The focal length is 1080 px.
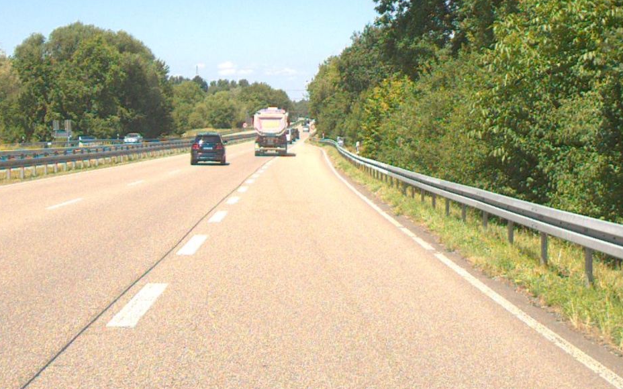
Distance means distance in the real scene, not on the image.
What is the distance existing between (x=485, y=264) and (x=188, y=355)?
6.35 m

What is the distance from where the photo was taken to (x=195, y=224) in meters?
20.2

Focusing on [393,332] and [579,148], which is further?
[579,148]

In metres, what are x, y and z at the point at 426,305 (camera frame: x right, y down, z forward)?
(1.11, 1.01, 10.53)

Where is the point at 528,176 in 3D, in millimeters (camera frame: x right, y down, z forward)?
(4091, -338, 20650)

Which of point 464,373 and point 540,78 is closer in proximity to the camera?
point 464,373

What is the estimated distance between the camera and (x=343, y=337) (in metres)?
8.73

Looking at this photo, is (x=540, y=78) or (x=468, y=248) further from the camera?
(x=540, y=78)

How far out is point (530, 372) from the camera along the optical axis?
7427 millimetres

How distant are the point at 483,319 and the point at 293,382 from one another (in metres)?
3.12

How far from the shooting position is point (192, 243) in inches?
649

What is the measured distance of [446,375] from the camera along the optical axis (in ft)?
24.0

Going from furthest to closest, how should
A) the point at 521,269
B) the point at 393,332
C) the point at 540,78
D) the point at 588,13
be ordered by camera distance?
1. the point at 540,78
2. the point at 588,13
3. the point at 521,269
4. the point at 393,332

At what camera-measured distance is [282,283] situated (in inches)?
470

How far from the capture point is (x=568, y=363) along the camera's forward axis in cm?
778

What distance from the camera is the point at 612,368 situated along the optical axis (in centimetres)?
768

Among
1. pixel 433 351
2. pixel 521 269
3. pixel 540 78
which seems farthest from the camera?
pixel 540 78

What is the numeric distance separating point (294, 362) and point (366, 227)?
12.1 m

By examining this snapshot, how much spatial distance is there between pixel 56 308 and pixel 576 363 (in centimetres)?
475

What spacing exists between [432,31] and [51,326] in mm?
29845

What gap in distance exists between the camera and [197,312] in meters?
9.89

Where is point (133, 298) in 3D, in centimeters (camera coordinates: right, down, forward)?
(-176, 98, 1074)

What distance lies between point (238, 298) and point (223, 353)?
111 inches
